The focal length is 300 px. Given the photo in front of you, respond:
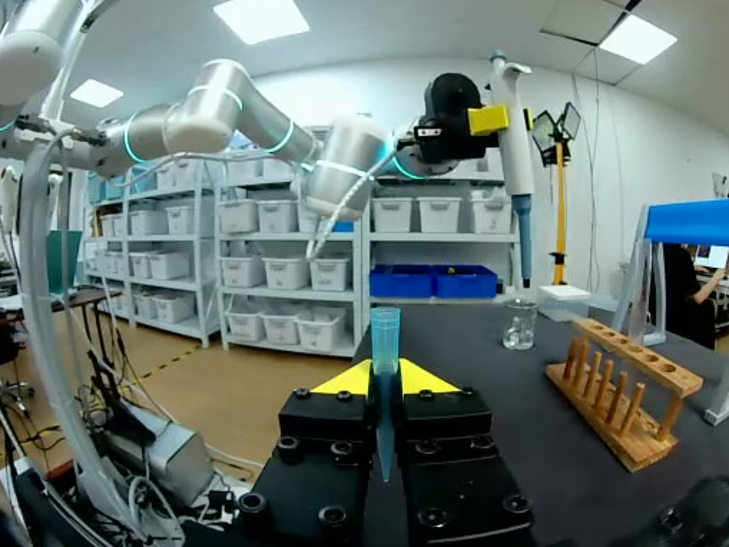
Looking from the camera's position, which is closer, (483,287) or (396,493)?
(396,493)

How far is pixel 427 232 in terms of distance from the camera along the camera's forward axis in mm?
1966

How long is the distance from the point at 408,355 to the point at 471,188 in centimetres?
203.5

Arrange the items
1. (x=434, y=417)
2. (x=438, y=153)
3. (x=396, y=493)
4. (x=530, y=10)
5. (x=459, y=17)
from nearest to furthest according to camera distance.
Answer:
(x=434, y=417)
(x=396, y=493)
(x=438, y=153)
(x=530, y=10)
(x=459, y=17)

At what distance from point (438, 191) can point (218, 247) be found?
1.813m

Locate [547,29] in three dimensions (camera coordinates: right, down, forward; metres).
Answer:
(1.415, -1.913, 1.453)

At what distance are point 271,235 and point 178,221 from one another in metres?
0.968

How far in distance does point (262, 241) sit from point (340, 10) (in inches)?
81.63

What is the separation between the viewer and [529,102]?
2.122 metres

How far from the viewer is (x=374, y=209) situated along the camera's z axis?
2012mm

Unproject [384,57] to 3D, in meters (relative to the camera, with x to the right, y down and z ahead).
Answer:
(0.153, -2.011, 2.309)

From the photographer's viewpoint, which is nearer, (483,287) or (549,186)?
(483,287)

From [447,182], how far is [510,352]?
1.885m

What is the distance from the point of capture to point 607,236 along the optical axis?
6.982 feet

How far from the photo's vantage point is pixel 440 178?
1.919 meters

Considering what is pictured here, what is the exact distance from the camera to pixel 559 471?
0.606 ft

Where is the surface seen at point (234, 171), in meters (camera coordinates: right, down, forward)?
(-1.058, -0.798, 2.167)

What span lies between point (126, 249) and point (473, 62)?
3894 mm

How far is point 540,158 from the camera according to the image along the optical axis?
214.4 cm

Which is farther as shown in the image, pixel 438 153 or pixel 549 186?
pixel 549 186

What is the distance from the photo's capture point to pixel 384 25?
5.938ft

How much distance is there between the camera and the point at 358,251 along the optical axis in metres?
2.018

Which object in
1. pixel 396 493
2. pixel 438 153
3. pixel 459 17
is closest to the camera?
pixel 396 493
